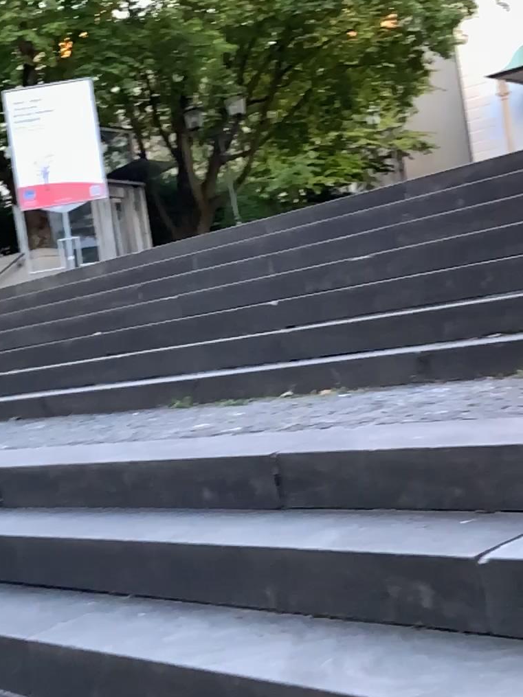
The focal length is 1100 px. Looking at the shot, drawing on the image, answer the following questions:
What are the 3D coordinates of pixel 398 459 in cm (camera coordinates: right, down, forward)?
(31, 26, 257)

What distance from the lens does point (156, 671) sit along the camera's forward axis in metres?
2.20

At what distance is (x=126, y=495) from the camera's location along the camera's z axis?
3.17 metres

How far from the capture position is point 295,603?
2.34 metres

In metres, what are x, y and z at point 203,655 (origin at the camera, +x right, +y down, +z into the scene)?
(-0.11, 0.60, 2.16)

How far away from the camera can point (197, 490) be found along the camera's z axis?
9.75 ft

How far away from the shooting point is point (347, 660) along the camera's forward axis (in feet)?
6.38

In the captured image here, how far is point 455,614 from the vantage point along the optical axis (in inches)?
81.5

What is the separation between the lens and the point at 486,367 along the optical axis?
3917 mm

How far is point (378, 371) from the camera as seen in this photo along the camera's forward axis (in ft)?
14.8

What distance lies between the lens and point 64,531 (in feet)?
10.0
